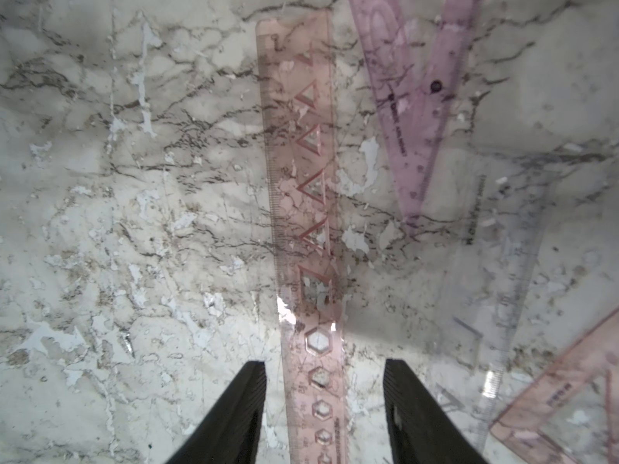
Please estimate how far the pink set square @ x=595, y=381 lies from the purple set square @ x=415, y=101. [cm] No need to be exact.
13 centimeters
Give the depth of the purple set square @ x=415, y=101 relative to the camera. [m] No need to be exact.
0.10 meters
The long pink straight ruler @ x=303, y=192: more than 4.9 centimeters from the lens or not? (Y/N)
Y
